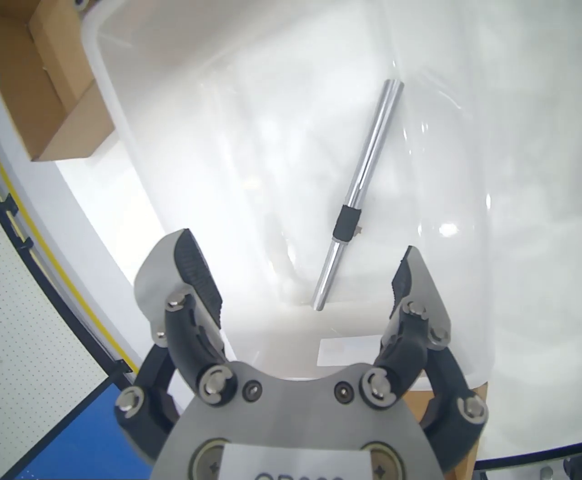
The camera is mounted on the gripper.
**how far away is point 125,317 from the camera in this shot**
55 in

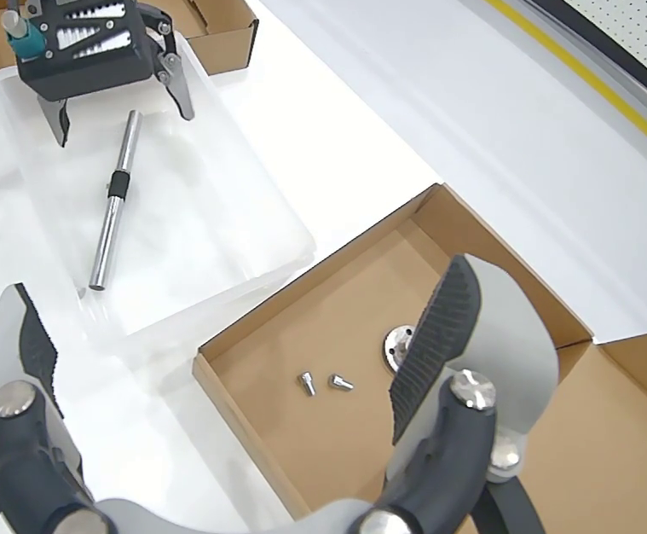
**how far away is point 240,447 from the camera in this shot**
14 in

